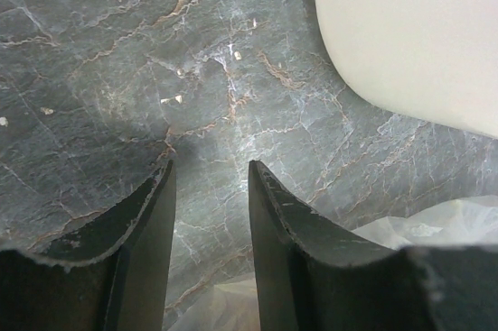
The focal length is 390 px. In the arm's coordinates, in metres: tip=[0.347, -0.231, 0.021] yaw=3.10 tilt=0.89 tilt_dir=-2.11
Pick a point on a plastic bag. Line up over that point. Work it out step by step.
Plastic bag: pixel (473, 220)
Spot straight below the gripper: (196, 164)
Offset right in the picture: about 0.215 m
Offset up in the picture: about -0.066 m
Picture right, in the arm's axes = (cos(yaw), sin(yaw)) = (cos(3.10), sin(3.10)) = (-0.999, 0.042)
Picture up, in the arm's axes = (-sin(yaw), cos(yaw)) = (-0.042, -0.999)
Move = offset right * picture right + offset up * picture up = 0.215 * (-0.999, 0.042) + (-0.066) * (-0.042, -0.999) = (-0.212, 0.075) m
New position = tip + move = (0.347, -0.231) + (-0.212, 0.075) = (0.135, -0.156) m
Distance to move = sqrt((-0.212)^2 + 0.075^2) = 0.225 m
Already lined up (within 0.02 m)? 0.225 >= 0.02, so no
